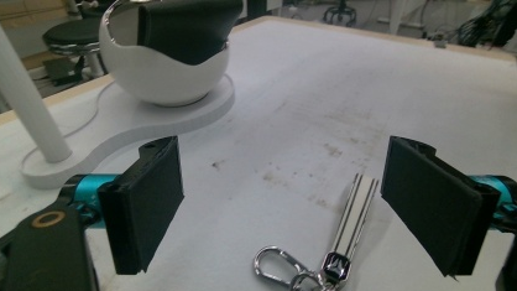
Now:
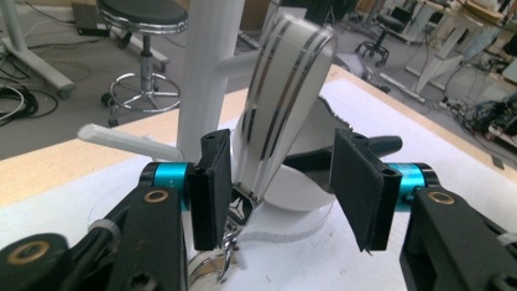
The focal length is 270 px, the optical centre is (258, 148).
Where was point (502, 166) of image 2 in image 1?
[444, 45]
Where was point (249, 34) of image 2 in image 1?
hidden
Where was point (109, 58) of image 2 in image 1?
hidden
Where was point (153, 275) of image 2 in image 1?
on the gripper
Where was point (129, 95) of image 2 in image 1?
hidden
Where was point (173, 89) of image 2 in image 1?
hidden
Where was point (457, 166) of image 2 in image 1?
[385, 52]
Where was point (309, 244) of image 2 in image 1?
[205, 131]
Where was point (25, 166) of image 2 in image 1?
out of view
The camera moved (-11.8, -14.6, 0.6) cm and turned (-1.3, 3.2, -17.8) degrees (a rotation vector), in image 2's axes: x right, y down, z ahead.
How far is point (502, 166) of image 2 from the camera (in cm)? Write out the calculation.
Match in image 1: (444, 45)
Lens distortion: small
With the camera's turn undone = (444, 45) rotated by (1.3, -3.2, 17.8) degrees = (446, 100)
Shift in y = 100 - 166 = -66 px
Pixels from centre = 100 - 148 = -48 px
Depth = (focal length × move down - pixels from centre × move ahead) / shift = (270 × (-14.6) - (-48) × 0.6) / (-66) = (-3942 - (-28.8)) / (-66) = -3913.2 / (-66) = 59.3 cm
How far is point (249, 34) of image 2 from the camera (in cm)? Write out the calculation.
Match in image 1: hidden, so can't triangulate
Estimated depth ≈ 250.4 cm
